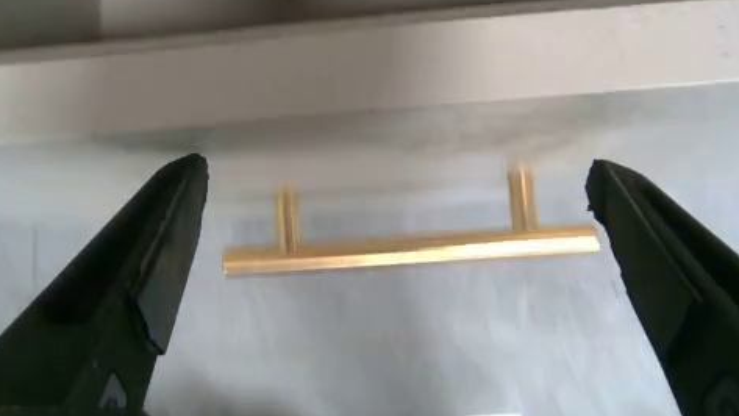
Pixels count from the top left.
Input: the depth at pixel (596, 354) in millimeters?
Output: 275 millimeters
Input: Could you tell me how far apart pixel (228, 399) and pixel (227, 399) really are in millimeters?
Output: 1 millimeter
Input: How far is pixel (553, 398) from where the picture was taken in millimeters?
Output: 274 millimeters
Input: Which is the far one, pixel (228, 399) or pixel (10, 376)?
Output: Pixel (228, 399)
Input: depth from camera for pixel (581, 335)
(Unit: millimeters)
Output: 277 millimeters
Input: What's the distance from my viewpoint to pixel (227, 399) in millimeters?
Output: 288 millimeters
